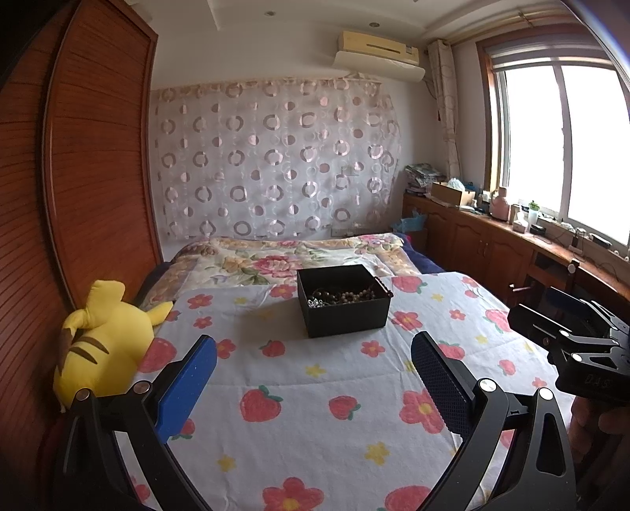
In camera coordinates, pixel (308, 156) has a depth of 198 cm.
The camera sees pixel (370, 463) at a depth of 17 cm.
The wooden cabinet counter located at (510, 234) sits 110 cm from the camera.
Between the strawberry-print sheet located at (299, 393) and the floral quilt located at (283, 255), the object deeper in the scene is the floral quilt.
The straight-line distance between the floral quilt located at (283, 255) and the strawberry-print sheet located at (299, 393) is 112 cm.
